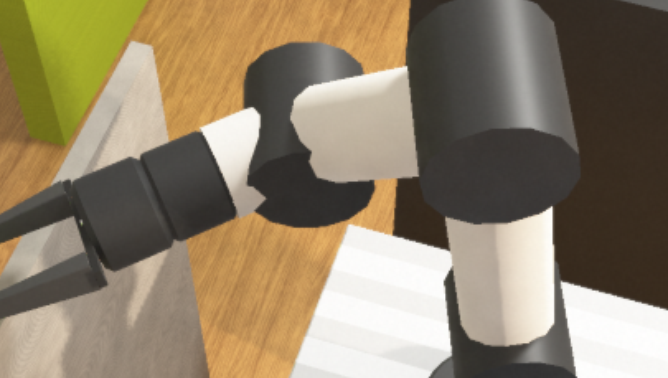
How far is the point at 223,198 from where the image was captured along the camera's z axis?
2.905 feet

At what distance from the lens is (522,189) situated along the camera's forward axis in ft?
2.377

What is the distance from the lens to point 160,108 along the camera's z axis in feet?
3.879

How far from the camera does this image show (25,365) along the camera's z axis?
1.020m

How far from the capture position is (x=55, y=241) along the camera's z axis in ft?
3.334

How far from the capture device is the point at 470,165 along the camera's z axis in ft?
2.311
